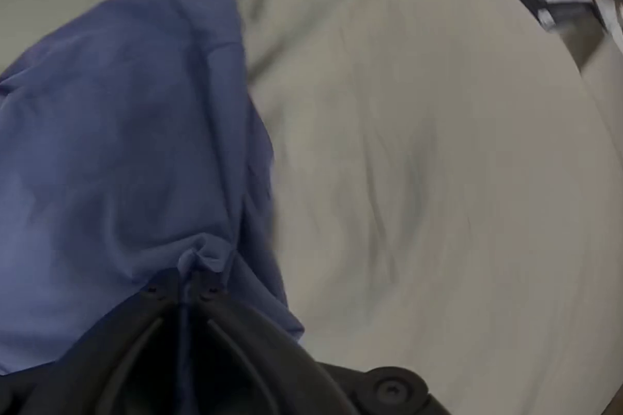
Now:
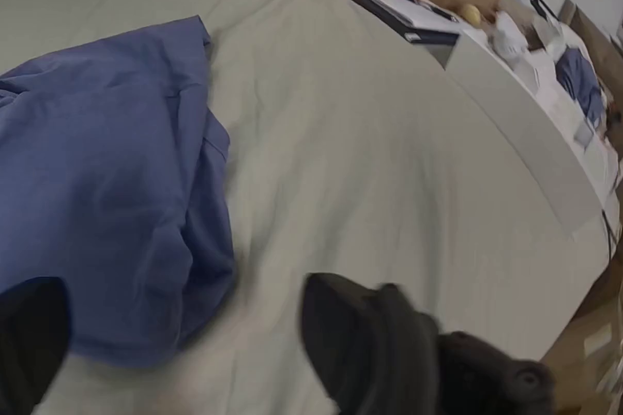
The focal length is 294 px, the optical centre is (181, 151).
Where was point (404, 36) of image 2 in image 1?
[534, 14]
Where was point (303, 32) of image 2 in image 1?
[424, 28]
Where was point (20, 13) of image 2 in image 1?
out of view
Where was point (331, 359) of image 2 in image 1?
on the gripper
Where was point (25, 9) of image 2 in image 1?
out of view
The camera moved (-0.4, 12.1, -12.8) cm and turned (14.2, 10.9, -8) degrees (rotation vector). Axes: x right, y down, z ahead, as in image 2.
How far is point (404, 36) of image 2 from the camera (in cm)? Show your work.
In image 1: (534, 14)
Lens distortion: too large to triangulate
Depth ≈ 31.6 cm
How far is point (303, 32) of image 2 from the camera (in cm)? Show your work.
In image 1: (424, 28)
Lens distortion: too large to triangulate
Depth ≈ 31.6 cm
